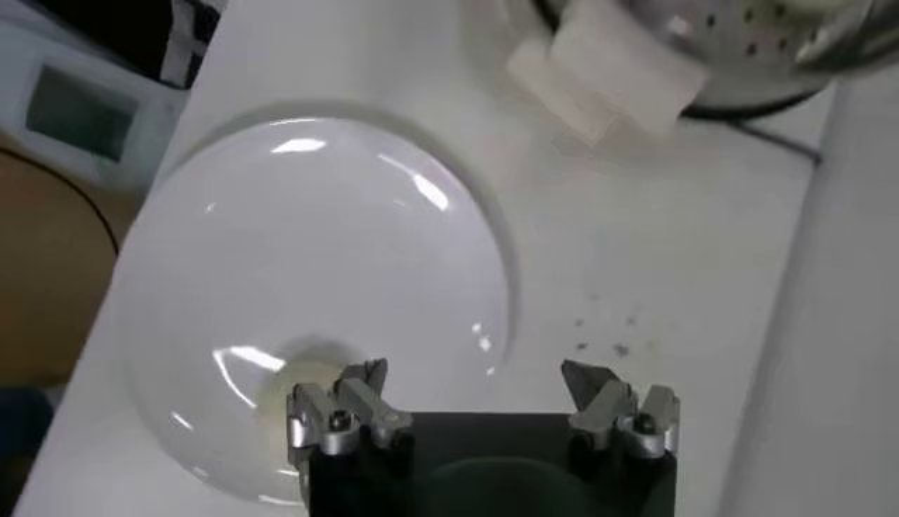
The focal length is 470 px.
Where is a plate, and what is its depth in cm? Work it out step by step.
Location: (311, 260)
Edge pixels: (132, 391), (476, 204)
Apparent size = √((476 − 132)² + (391 − 204)²) = 392 px
True size ≈ 31.3 cm
Depth = focal length × true size / apparent size = 470 × 31.3 / 392 = 37.5 cm
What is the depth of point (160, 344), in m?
0.369
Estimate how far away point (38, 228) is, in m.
1.039
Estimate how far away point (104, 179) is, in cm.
87.6
